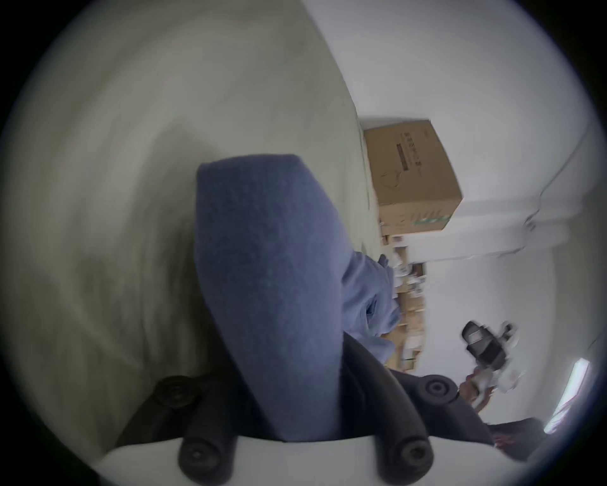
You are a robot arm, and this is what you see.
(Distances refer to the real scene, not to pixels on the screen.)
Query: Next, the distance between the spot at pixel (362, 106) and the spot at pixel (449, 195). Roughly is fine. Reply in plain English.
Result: 0.70 m or so.
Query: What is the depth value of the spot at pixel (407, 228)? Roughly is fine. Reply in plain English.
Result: It's roughly 1.11 m from the lens.
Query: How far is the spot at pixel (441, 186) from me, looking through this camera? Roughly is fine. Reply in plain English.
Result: Depth: 0.71 m.
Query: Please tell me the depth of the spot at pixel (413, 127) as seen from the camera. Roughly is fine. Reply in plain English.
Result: I'd estimate 0.85 m.
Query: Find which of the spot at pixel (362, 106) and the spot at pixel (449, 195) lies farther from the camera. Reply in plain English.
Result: The spot at pixel (362, 106).
